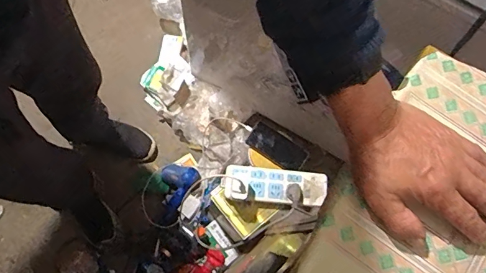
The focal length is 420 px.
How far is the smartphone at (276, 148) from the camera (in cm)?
110.2
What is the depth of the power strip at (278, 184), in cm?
93.5
